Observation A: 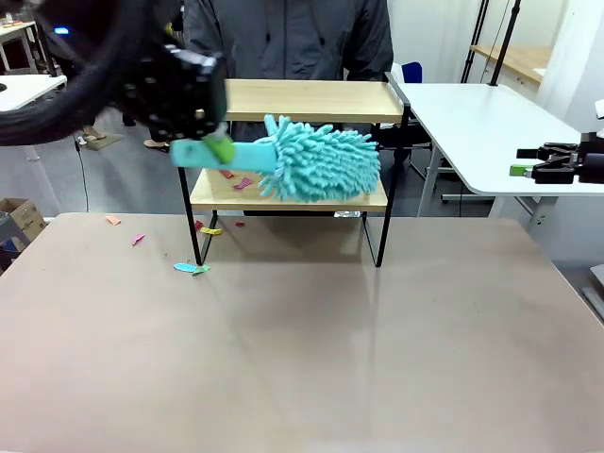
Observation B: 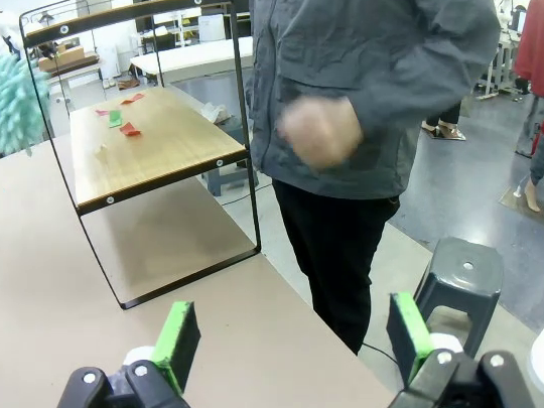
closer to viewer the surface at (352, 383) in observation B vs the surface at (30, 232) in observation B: the surface at (352, 383) in observation B
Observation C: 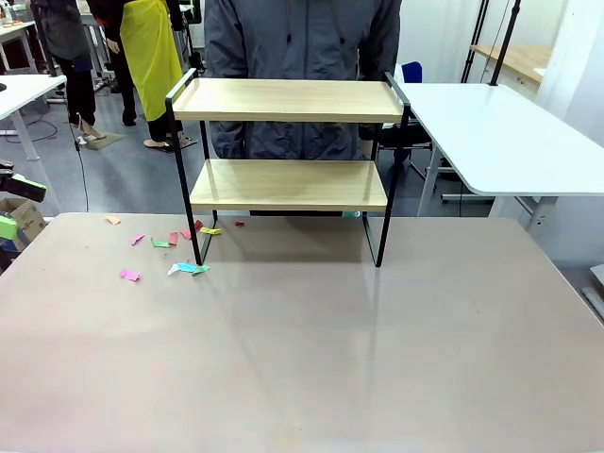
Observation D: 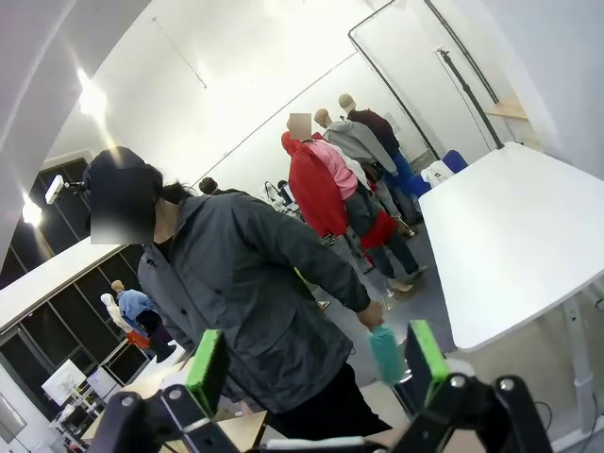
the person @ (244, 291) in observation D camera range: 79.5 cm
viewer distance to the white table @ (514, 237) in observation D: 83.2 cm
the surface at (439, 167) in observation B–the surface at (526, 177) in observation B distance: 67.8 cm
